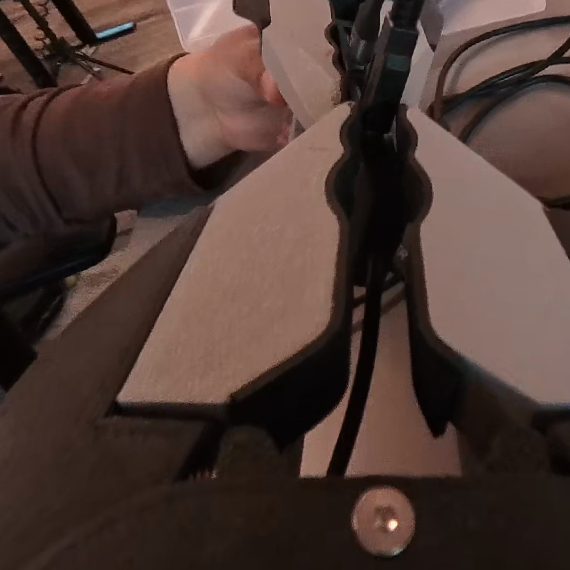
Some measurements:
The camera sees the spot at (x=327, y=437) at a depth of 22.7 centimeters.
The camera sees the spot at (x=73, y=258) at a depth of 49.0 centimeters.
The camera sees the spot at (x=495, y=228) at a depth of 8.6 centimeters.
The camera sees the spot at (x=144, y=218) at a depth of 37.4 centimeters.
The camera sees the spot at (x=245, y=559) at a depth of 5.6 centimeters.
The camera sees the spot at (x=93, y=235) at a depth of 49.3 centimeters.
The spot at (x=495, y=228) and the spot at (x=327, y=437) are 15.6 centimeters apart.
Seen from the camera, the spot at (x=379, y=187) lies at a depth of 13.4 centimeters.
